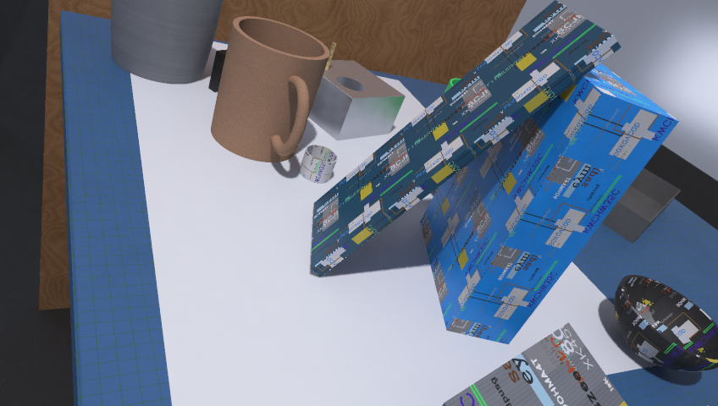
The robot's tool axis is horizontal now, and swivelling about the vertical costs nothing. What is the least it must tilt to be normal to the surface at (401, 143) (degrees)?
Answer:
~27 degrees
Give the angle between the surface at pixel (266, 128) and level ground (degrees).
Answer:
~89 degrees
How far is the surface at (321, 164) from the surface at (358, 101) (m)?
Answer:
~0.117 m
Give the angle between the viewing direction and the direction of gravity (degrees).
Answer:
~59 degrees
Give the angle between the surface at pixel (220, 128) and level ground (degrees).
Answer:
~89 degrees
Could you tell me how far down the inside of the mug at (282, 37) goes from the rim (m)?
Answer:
~0.103 m
